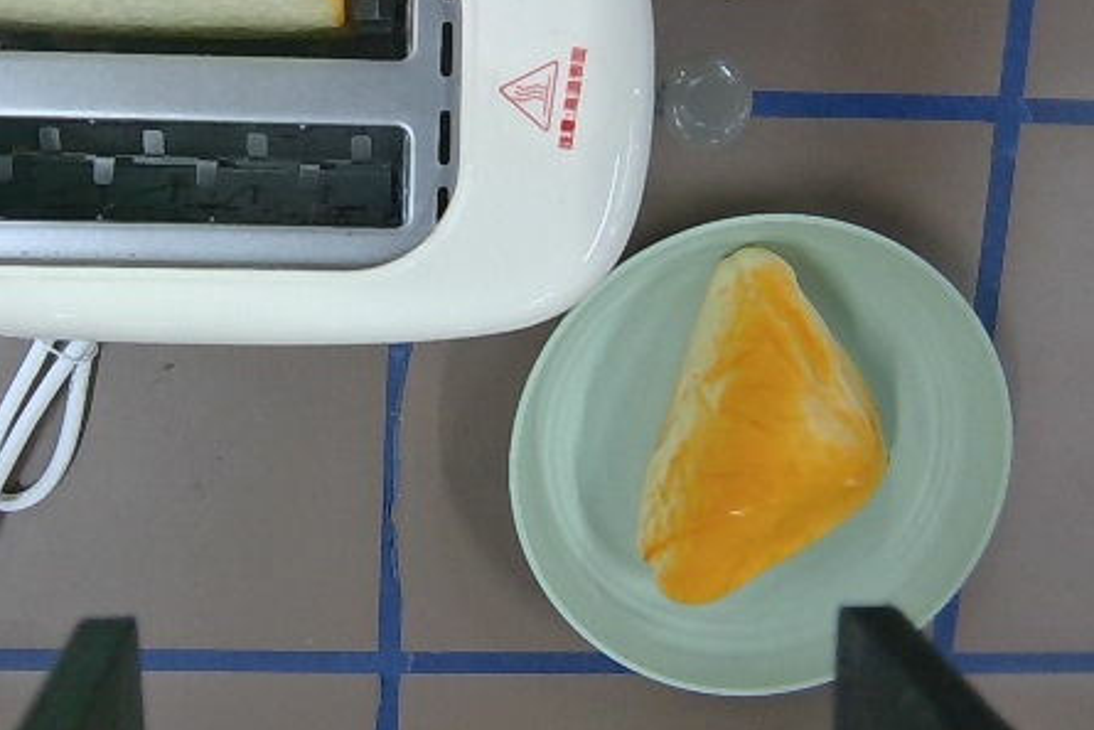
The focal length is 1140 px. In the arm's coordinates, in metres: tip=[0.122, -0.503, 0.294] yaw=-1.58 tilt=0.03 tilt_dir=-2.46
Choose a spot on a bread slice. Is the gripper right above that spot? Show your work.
Bread slice: at (770, 455)
Where the gripper would land: (414, 282)
Gap right in the picture ≈ 0.130 m
Gap up in the picture ≈ -0.060 m
Picture right, in the arm's axes = (cos(yaw), sin(yaw)) = (cos(-1.58), sin(-1.58)) = (-0.009, -1.000)
Picture up, in the arm's axes = (-sin(yaw), cos(yaw)) = (1.000, -0.009)
Move = gap right × picture right + gap up × picture up = 0.130 × (-0.009, -1.000) + (-0.060) × (1.000, -0.009) = (-0.061, -0.129) m
Target = tip + move = (0.122, -0.503) + (-0.061, -0.129) = (0.061, -0.632) m
Distance to move = √((-0.061)² + (-0.129)²) = 0.143 m
Lined up (within 0.02 m)? 0.143 ≥ 0.02, so no
